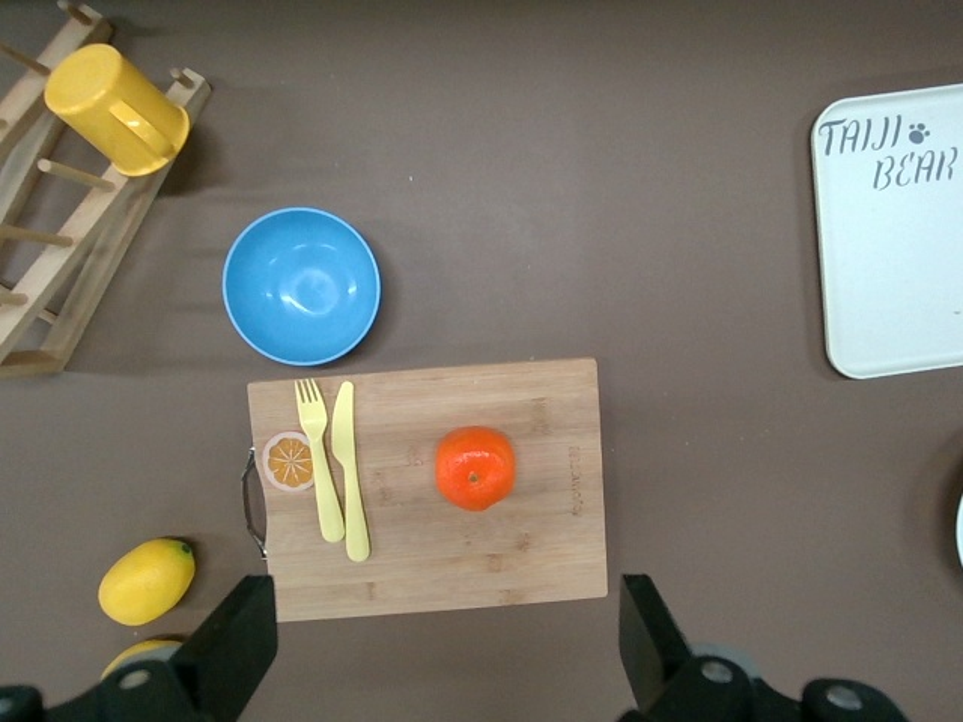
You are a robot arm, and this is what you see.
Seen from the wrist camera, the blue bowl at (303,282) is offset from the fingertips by 0.159 metres left.
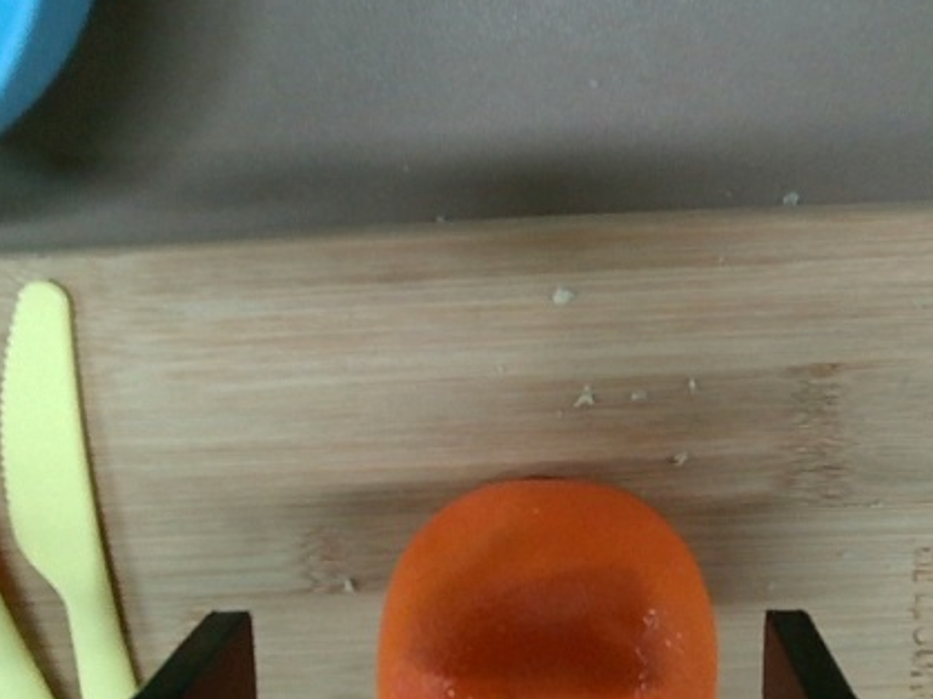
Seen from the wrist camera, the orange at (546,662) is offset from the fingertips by 0.007 metres right.
